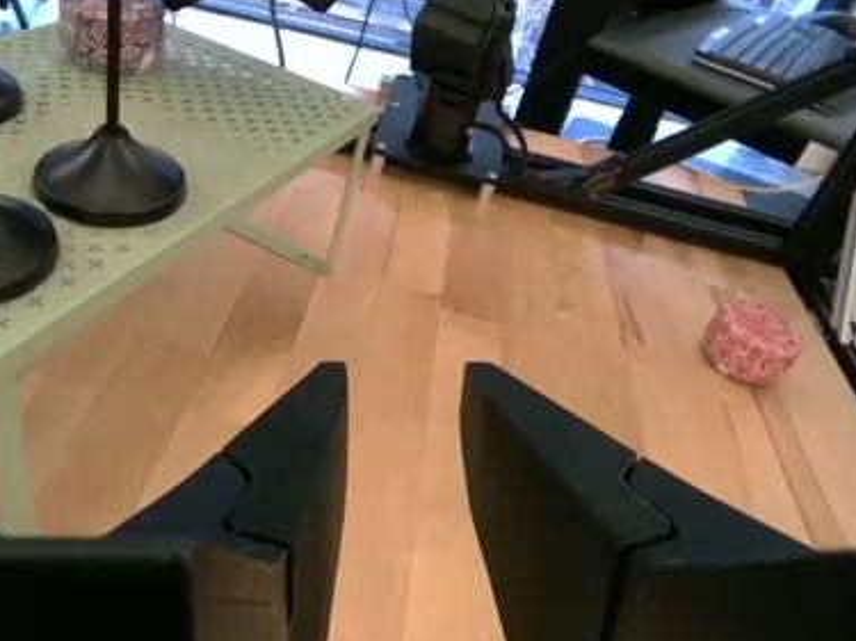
the stand at (106, 179) lateral offset = 0.112 m to the left
the stand at (106, 179) depth = 0.327 m
